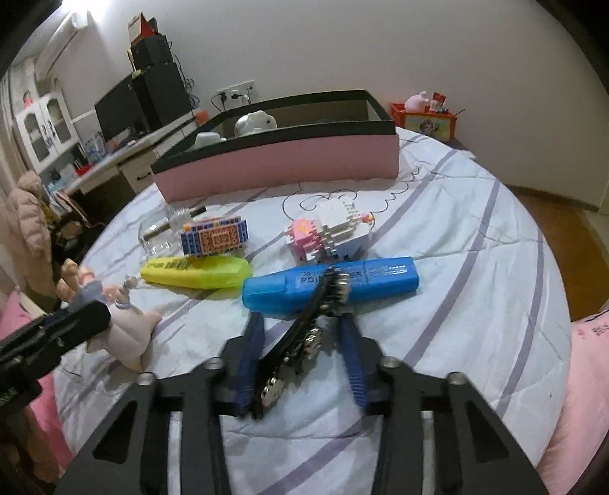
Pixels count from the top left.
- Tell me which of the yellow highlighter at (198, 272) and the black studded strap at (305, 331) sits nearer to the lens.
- the black studded strap
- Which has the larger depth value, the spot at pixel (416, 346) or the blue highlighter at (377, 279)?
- the blue highlighter at (377, 279)
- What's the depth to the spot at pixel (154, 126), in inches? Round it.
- 36 in
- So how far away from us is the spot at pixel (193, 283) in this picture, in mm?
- 148 mm
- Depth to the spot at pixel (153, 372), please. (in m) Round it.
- 0.11 m
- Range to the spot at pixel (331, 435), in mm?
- 81 mm
